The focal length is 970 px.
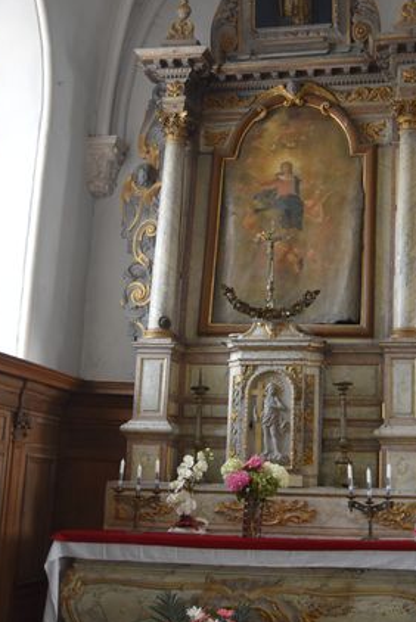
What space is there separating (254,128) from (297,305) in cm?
190

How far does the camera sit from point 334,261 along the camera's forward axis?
845 centimetres

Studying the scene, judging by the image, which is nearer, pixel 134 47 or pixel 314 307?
pixel 314 307

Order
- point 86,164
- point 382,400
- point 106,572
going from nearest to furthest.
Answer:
point 106,572 → point 382,400 → point 86,164

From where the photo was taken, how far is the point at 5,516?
7.73 meters

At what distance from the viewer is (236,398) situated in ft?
26.6

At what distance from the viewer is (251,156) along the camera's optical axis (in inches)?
353

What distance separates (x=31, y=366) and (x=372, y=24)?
430 cm

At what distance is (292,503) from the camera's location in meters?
7.64

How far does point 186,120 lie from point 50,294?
2.01 metres

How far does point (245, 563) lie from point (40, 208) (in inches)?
150

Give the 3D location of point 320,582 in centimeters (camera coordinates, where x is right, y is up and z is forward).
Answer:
(74, -178, 642)

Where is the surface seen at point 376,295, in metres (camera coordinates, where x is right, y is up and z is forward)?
(1.46, 0.13, 8.34)

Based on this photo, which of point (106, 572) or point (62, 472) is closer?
point (106, 572)

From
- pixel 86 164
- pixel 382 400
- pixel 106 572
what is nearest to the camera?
pixel 106 572

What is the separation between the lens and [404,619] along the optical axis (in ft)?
20.5

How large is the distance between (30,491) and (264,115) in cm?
396

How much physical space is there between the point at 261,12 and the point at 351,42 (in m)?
0.98

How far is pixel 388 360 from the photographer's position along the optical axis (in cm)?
795

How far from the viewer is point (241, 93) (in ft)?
30.0

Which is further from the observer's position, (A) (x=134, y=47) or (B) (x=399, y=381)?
(A) (x=134, y=47)

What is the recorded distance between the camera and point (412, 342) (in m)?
7.90

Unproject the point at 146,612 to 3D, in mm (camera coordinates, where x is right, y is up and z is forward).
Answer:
(-409, -2028, 6657)
